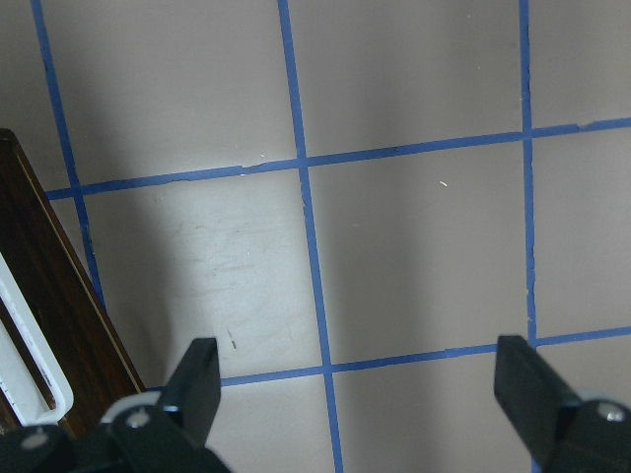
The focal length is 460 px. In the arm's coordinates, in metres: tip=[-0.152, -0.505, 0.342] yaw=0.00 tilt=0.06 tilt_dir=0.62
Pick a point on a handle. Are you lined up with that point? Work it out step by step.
Handle: at (25, 398)
Where the gripper would land: (325, 217)
Gap right in the picture ~ -0.228 m
Gap up in the picture ~ -0.108 m
Picture right, in the arm's axes = (cos(yaw), sin(yaw)) = (cos(0.00), sin(0.00)) = (1.000, 0.000)
Picture up, in the arm's axes = (-sin(yaw), cos(yaw)) = (0.000, 1.000)
Move = gap right * picture right + gap up * picture up = -0.228 * (1.000, 0.000) + (-0.108) * (0.000, 1.000) = (-0.228, -0.108) m
New position = tip + move = (-0.152, -0.505) + (-0.228, -0.108) = (-0.380, -0.613) m
Distance to move = sqrt((-0.228)**2 + (-0.108)**2) = 0.252 m
Lined up (within 0.02 m)? 0.252 >= 0.02, so no
